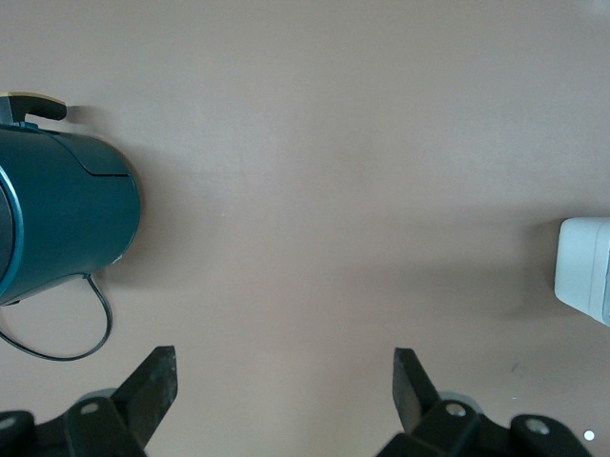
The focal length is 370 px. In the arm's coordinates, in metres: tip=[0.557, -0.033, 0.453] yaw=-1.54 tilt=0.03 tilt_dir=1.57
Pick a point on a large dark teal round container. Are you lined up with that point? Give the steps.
Large dark teal round container: at (69, 192)
Where the gripper would land: (309, 245)
Gap right in the picture: about -0.293 m
Gap up in the picture: about 0.090 m
Picture right, in the arm's axes = (cos(yaw), sin(yaw)) = (cos(-1.54), sin(-1.54)) = (0.031, -1.000)
Picture up, in the arm's axes = (-sin(yaw), cos(yaw)) = (1.000, 0.031)
Move = gap right * picture right + gap up * picture up = -0.293 * (0.031, -1.000) + 0.090 * (1.000, 0.031) = (0.081, 0.296) m
New position = tip + move = (0.557, -0.033) + (0.081, 0.296) = (0.638, 0.263) m
Length of the move = sqrt(0.081^2 + 0.296^2) = 0.307 m
Lined up (within 0.02 m)? 0.307 >= 0.02, so no
